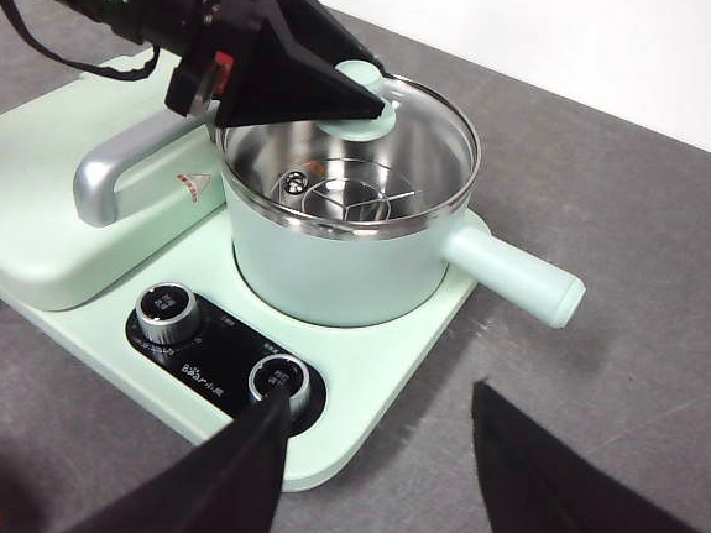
Of pixel (x=173, y=322) and pixel (x=197, y=473), the lower depth value goes to pixel (x=197, y=473).
The camera sees pixel (x=22, y=475) at a depth of 337 mm.
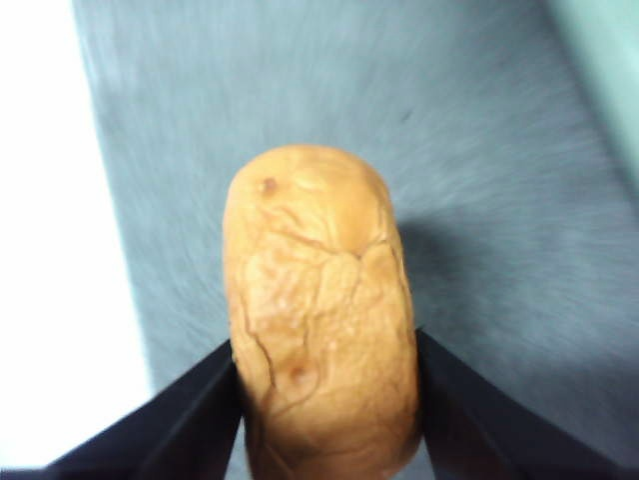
Of pixel (x=547, y=147) and the cracked potato at (x=315, y=289), the lower depth value goes to the cracked potato at (x=315, y=289).
The camera sees pixel (x=188, y=453) at a depth of 82 mm.
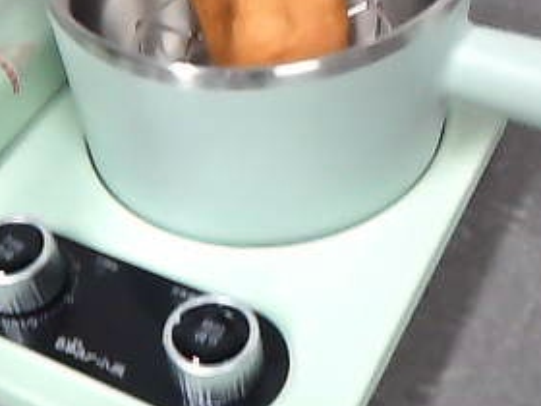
Of pixel (x=47, y=28) and pixel (x=375, y=254), the lower depth value goes to pixel (x=375, y=254).
The camera sees pixel (x=165, y=2) at a depth of 380 mm.
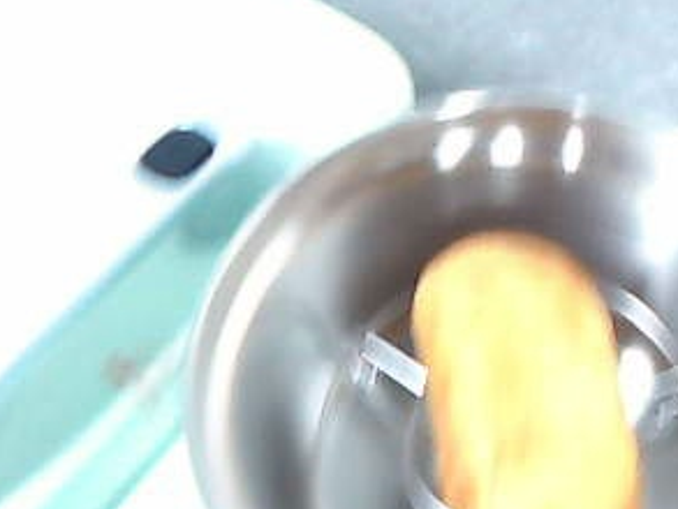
Of pixel (x=489, y=470) and pixel (x=100, y=375), the lower depth value goes to pixel (x=489, y=470).
The camera sees pixel (x=547, y=345) at a depth of 242 mm.
